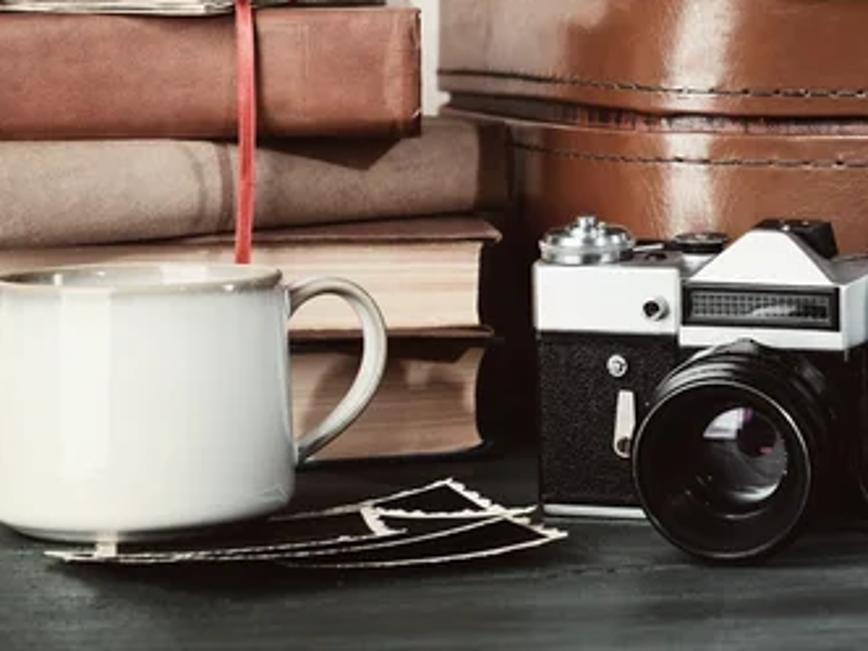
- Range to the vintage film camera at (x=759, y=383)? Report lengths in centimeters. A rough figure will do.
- 88 cm.
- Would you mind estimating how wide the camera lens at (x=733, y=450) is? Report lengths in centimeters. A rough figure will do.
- 6 cm.
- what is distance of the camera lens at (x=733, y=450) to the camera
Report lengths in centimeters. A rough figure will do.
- 91 cm.
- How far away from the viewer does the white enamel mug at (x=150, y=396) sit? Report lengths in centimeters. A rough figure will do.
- 89 cm.
